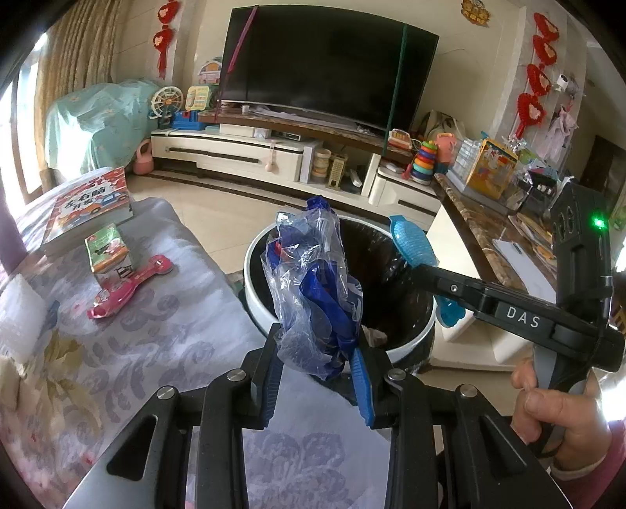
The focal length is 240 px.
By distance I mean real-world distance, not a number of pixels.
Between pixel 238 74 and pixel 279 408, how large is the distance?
1.621 meters

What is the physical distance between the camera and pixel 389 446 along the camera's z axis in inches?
5.63

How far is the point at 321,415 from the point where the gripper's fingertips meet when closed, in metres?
0.075

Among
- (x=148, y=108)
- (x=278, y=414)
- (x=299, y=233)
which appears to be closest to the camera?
(x=299, y=233)

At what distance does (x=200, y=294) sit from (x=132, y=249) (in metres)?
0.120

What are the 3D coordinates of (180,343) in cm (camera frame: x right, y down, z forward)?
(-11.0, 6.0, 16.6)

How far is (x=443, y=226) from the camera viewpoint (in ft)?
2.870

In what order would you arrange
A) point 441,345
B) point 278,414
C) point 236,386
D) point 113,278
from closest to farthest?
point 236,386
point 278,414
point 113,278
point 441,345

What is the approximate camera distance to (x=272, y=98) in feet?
3.746

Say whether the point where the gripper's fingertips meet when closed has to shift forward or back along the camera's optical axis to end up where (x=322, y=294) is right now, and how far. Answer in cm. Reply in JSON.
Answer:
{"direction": "back", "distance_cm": 3.0}

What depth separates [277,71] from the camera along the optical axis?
1.013 m

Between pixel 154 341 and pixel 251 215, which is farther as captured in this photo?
pixel 251 215

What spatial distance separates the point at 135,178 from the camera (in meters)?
1.260

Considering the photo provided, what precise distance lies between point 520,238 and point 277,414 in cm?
91.3

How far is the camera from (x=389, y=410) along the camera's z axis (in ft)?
0.221

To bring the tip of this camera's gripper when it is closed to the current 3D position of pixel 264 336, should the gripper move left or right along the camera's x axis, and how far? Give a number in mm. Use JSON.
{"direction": "left", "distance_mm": 43}

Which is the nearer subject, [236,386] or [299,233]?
[236,386]

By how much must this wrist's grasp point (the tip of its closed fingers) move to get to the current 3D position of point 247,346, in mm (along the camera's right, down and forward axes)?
(-54, 25, 47)

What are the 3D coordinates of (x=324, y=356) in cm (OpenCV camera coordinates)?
(0.3, 3.9, 10.3)

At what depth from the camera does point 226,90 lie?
43.94 inches

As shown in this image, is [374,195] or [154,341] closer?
[154,341]

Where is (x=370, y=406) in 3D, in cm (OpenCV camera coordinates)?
(1.8, 4.6, 7.1)

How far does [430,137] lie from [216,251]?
4.229 ft

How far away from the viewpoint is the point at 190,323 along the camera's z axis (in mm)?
180

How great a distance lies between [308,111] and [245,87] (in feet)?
1.452

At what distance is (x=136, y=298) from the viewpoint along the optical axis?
0.590ft

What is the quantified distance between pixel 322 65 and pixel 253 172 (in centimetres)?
73.8
